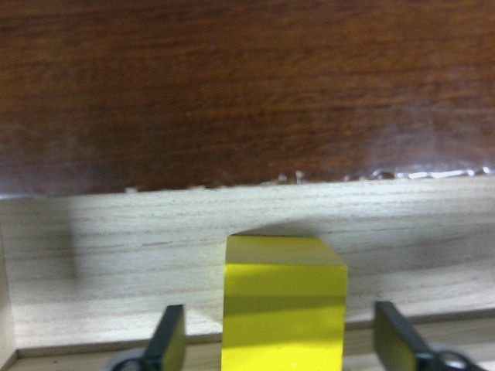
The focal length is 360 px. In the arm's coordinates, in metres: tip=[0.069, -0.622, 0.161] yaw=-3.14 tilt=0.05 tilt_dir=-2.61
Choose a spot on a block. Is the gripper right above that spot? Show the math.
Block: at (286, 282)
Spot straight below the gripper: (277, 315)
Offset right in the image ≈ 0.002 m
Offset up in the image ≈ 0.020 m
Image right, in the arm's axes = (cos(yaw), sin(yaw)) = (cos(-3.14), sin(-3.14)) = (-1.000, -0.002)
Image up, in the arm's axes = (-sin(yaw), cos(yaw)) = (0.002, -1.000)
Move = offset right × image right + offset up × image up = 0.002 × (-1.000, -0.002) + 0.020 × (0.002, -1.000) = (-0.002, -0.020) m
Goal = tip + move = (0.069, -0.622) + (-0.002, -0.020) = (0.067, -0.642) m
Length of the move = √((-0.002)² + (-0.020)²) = 0.02010 m
Lined up (within 0.02 m)? 0.02010 ≥ 0.02, so no
